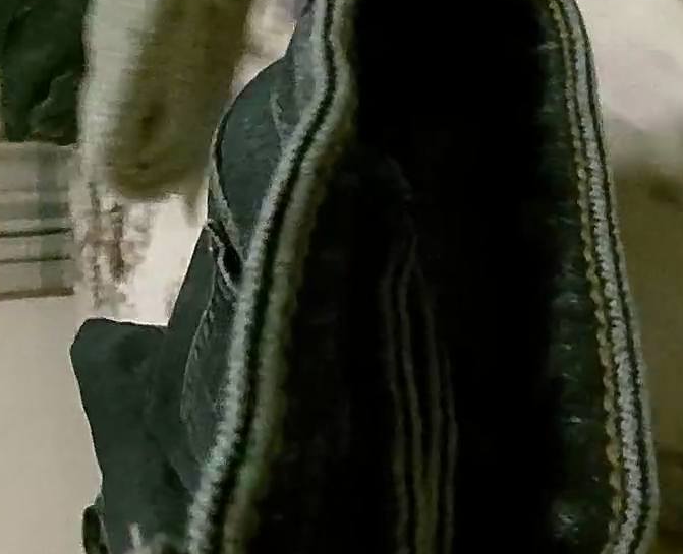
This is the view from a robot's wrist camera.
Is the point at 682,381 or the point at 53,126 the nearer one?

point at 682,381

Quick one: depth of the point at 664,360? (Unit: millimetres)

192

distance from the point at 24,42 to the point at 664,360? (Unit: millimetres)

1662

